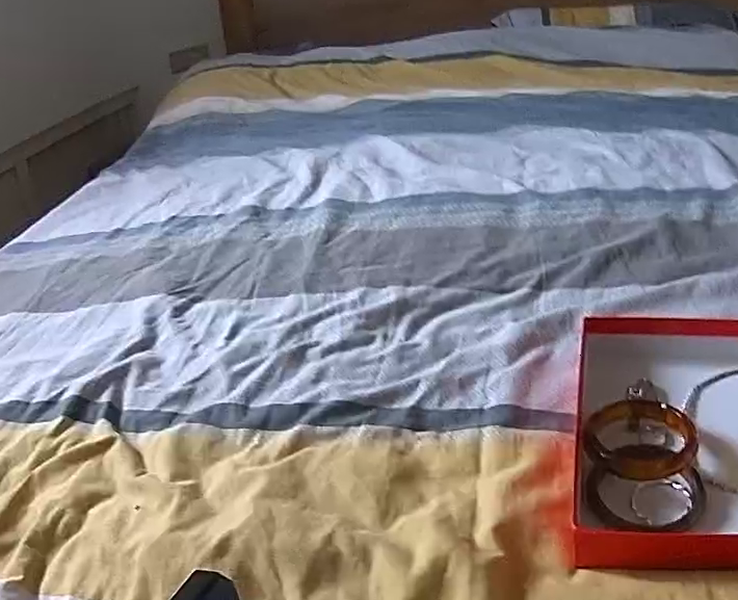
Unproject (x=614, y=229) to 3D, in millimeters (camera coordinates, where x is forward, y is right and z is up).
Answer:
(673, 268, 83)

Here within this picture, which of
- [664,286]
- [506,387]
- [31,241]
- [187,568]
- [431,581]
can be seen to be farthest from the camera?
[31,241]

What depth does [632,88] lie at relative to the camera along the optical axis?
4.352ft

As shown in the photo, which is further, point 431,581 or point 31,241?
point 31,241

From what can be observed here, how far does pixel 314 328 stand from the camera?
1.945 ft

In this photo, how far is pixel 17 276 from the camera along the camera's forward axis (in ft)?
2.968

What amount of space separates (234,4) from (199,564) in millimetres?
2065

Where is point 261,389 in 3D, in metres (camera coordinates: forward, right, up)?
(0.520, -0.090, -0.071)

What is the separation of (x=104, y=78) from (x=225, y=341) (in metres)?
1.972

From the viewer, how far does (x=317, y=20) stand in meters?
1.978

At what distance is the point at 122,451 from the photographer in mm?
479

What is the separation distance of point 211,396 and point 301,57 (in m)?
1.444

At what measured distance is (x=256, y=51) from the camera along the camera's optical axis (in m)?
2.077

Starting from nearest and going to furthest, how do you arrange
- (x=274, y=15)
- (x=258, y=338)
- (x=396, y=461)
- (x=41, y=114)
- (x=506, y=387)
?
(x=396, y=461), (x=506, y=387), (x=258, y=338), (x=41, y=114), (x=274, y=15)

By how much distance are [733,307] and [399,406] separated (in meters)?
0.304

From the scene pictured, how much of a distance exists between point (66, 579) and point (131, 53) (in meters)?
2.304

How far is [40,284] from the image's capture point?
84.0 cm

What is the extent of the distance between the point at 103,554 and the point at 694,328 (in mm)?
459

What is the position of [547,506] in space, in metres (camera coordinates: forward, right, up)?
(0.362, 0.106, -0.125)

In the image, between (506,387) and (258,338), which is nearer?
(506,387)

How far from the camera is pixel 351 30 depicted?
6.427 ft

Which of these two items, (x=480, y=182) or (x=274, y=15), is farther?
(x=274, y=15)

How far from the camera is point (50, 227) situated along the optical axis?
109.4cm
